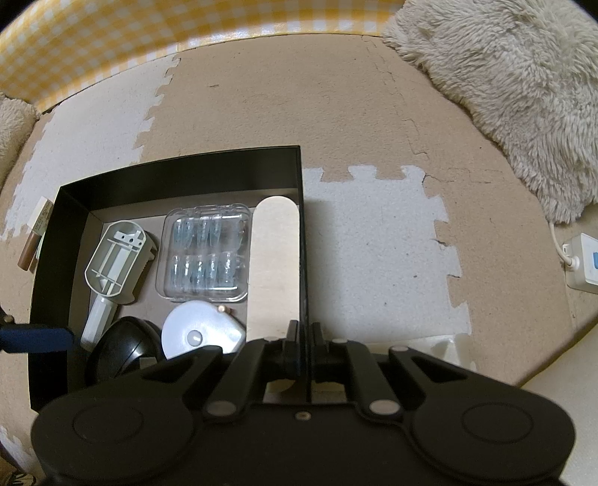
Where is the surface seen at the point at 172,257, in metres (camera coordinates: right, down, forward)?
(-0.101, -0.001, 0.193)

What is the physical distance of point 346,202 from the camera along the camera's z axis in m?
0.220

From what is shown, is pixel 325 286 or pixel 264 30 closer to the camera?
pixel 325 286

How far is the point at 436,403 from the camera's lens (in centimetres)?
5.3

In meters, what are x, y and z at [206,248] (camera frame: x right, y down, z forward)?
(-0.072, -0.007, 0.192)

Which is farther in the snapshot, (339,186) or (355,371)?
(339,186)

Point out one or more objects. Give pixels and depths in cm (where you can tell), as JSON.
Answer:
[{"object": "black box", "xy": [179, 176], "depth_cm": 17.3}, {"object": "round white tape", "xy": [202, 333], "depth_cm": 16.8}, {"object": "clear case", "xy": [205, 254]}, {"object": "white holder", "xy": [116, 262], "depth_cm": 18.6}, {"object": "foam floor mat", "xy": [373, 243], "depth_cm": 20.8}, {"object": "pale stick", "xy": [274, 262], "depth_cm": 18.6}]

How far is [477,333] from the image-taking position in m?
0.183

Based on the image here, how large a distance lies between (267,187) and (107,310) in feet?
0.519

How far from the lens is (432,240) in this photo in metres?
0.209

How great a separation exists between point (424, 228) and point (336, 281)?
0.283 ft

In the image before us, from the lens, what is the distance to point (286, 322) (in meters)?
0.173

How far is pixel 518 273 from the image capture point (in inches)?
7.78

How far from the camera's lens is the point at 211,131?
0.252 meters

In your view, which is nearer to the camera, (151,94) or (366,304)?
(366,304)

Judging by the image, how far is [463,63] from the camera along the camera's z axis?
0.678 feet

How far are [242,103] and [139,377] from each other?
0.289 meters

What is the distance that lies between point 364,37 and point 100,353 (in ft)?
1.637
